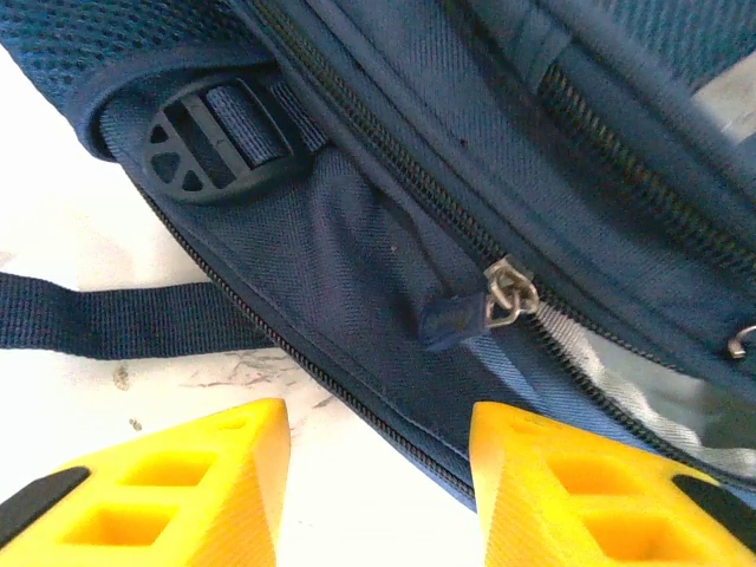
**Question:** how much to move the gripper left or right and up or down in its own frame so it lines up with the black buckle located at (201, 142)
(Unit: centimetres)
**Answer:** left 4.6 cm, up 4.6 cm

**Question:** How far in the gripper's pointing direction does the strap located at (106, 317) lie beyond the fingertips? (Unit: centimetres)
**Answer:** approximately 4.8 cm

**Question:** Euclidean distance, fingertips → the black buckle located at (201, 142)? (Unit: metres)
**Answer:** approximately 0.082 m

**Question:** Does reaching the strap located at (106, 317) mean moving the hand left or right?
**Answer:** left

